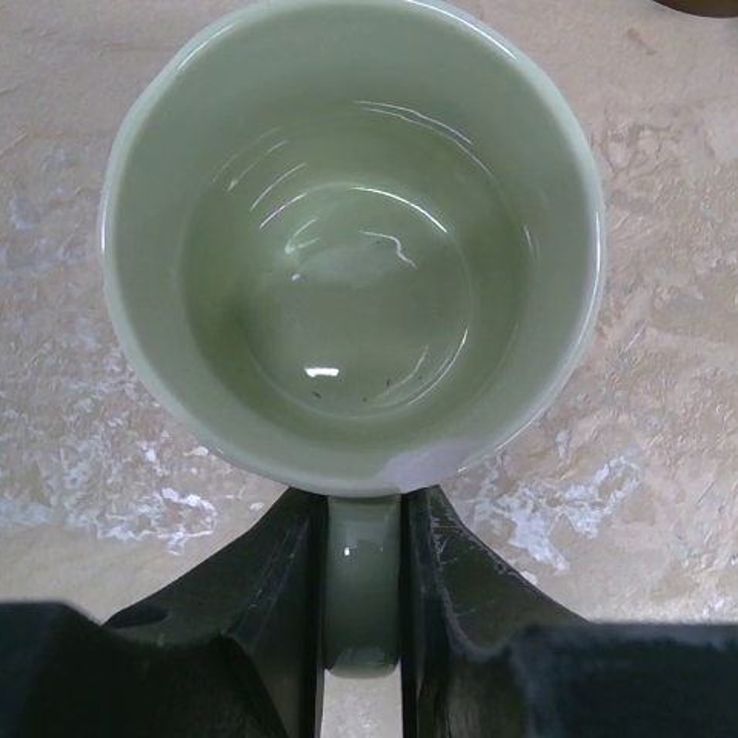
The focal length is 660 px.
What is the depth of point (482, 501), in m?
0.215
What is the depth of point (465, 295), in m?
0.150
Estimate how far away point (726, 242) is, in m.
0.225
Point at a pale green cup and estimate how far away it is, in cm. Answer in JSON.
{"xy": [352, 208], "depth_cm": 14.9}
